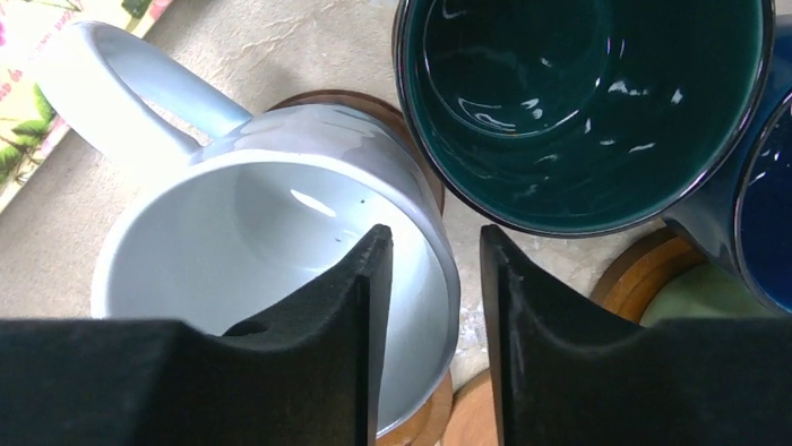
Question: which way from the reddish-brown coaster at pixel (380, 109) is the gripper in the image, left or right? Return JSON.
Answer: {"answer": "right"}

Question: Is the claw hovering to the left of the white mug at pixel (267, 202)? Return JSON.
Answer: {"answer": false}

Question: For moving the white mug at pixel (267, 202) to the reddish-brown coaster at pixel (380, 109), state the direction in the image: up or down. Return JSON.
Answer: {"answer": "up"}

